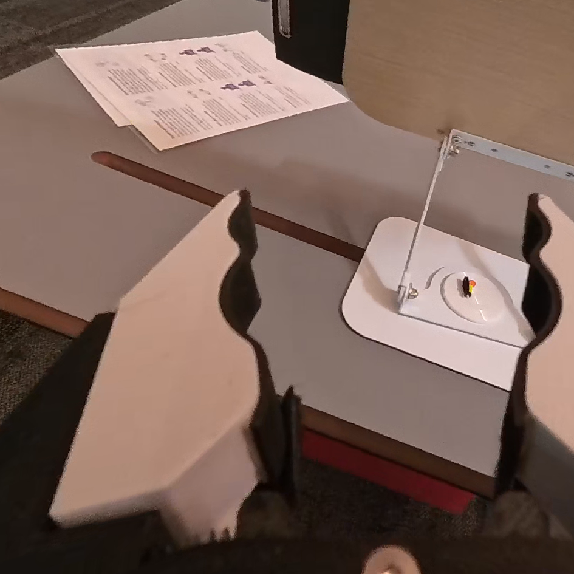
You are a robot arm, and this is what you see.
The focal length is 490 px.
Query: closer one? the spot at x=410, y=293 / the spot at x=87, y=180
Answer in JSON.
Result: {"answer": "spot at x=410, y=293"}
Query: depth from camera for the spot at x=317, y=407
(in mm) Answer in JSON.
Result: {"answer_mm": 376}
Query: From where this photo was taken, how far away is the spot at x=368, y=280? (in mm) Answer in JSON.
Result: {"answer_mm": 455}
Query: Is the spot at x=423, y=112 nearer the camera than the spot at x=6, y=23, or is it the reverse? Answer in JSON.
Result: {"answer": "spot at x=423, y=112"}
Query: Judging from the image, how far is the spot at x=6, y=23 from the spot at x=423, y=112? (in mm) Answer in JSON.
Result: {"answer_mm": 2229}
